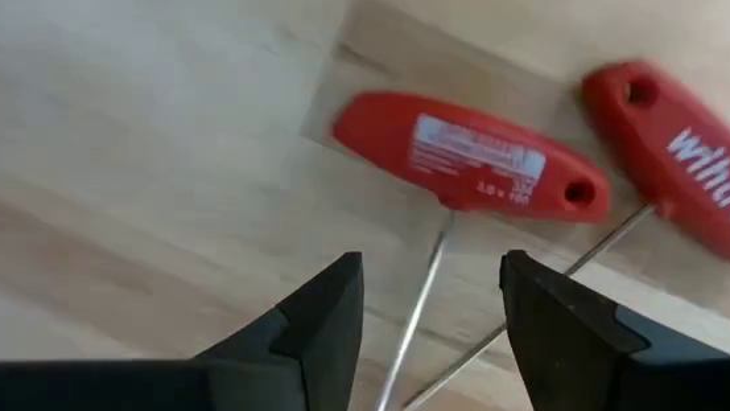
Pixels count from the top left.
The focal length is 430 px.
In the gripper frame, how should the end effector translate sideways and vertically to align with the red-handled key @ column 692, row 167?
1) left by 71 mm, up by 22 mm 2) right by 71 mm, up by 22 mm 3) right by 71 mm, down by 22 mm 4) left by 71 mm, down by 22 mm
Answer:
2
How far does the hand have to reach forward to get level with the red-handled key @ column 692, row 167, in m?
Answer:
0.015 m.
